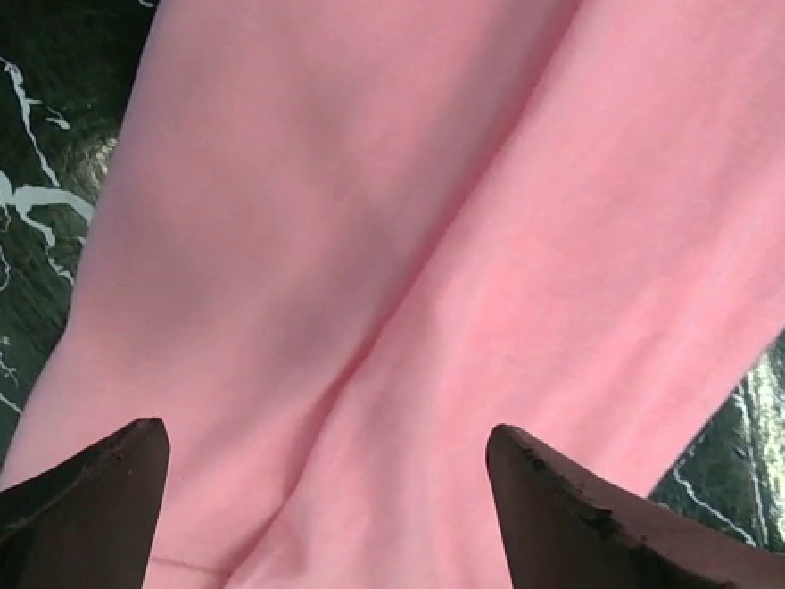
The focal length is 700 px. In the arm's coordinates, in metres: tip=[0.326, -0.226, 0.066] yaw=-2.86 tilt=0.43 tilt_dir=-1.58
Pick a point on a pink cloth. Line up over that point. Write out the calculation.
Pink cloth: at (454, 177)
Going straight down, the gripper lands at: (304, 337)
Offset right in the image ≈ 0.038 m
Offset up in the image ≈ 0.045 m
Image right, in the arm's axes = (cos(yaw), sin(yaw)) = (cos(-2.86), sin(-2.86)) = (-0.961, -0.278)
Image up, in the arm's axes = (-sin(yaw), cos(yaw)) = (0.278, -0.961)
Move = offset right · image right + offset up · image up = 0.038 · (-0.961, -0.278) + 0.045 · (0.278, -0.961) = (-0.024, -0.054) m
New position = tip + move = (0.326, -0.226) + (-0.024, -0.054) = (0.302, -0.280) m
Distance to move = √((-0.024)² + (-0.054)²) = 0.059 m
Lined up to begin with (within 0.02 m)? 0.059 ≥ 0.02, so no
